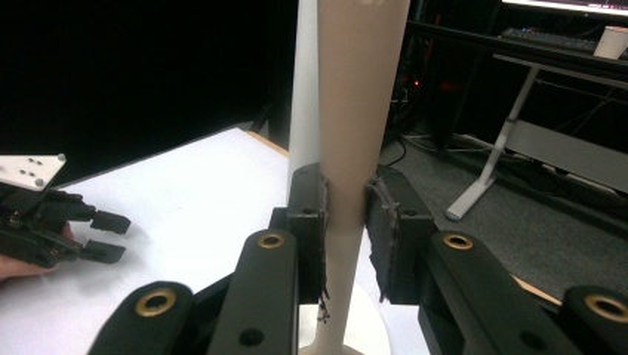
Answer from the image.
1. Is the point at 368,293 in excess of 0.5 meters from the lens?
no
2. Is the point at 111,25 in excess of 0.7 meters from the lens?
yes
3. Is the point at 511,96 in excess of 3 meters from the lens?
no
